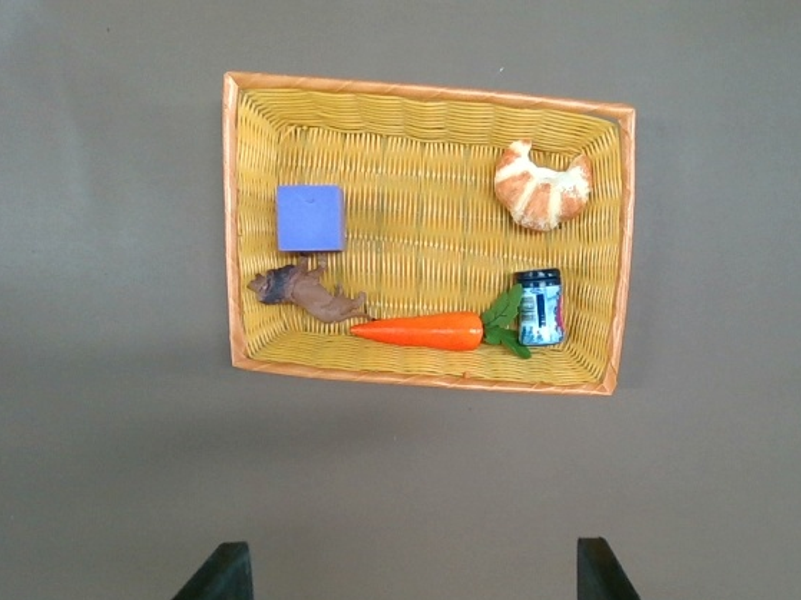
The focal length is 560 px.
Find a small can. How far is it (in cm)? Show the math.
Position in the image: (539, 307)
Edges: (538, 269), (542, 345)
Size in the image = sqrt((542 - 538)^2 + (345 - 269)^2) = 76 px
Actual size: about 7.8 cm
Distance = focal length * actual size / size in the image = 560 * 7.8 / 76 = 57.5 cm
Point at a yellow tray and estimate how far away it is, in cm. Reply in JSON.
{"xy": [420, 93], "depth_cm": 51.6}
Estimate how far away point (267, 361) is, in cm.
55.6
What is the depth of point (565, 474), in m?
0.649
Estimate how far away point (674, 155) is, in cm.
59.7
